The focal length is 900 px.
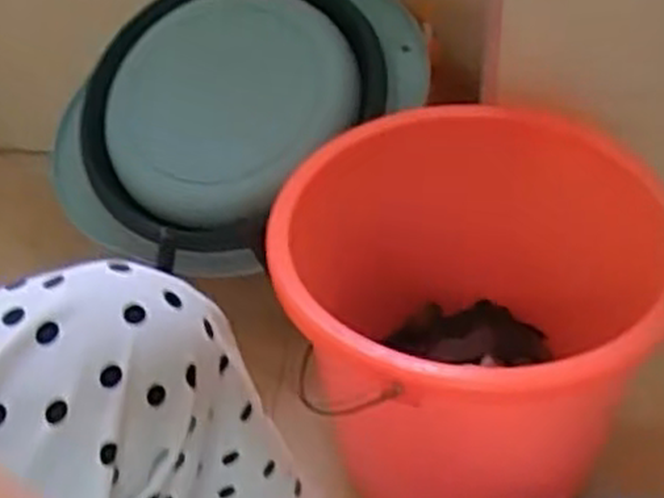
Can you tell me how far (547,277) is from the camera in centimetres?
83.3

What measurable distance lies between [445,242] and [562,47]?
0.711ft

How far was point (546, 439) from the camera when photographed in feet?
2.191

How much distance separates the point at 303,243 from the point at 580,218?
10.41 inches

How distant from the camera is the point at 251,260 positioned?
0.893 metres

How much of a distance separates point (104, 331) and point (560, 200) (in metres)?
0.460

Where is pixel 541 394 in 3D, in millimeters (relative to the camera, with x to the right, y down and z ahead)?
(138, 96, 598)

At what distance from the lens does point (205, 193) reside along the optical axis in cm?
88.9

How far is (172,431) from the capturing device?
0.466 metres

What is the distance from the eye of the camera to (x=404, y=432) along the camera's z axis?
0.664m

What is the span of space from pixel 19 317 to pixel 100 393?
0.192ft

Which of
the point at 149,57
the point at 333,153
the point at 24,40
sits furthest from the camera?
the point at 24,40

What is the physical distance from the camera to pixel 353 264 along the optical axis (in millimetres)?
889

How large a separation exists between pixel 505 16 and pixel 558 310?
0.948ft

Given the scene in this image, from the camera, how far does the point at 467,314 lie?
38.00 inches

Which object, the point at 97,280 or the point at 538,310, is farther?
the point at 538,310

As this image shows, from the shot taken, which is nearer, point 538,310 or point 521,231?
point 521,231

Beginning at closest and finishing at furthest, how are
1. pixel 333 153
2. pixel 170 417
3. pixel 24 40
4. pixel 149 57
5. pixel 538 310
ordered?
1. pixel 170 417
2. pixel 333 153
3. pixel 538 310
4. pixel 149 57
5. pixel 24 40

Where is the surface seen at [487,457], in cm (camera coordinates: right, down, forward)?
(11.6, 15.7, 68.0)

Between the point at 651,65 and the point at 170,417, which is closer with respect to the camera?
the point at 170,417

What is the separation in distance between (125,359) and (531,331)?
55.0 centimetres

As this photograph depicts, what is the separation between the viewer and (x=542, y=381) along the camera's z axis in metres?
0.593

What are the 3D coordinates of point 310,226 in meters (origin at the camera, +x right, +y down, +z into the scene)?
(-0.020, -0.021, 0.857)
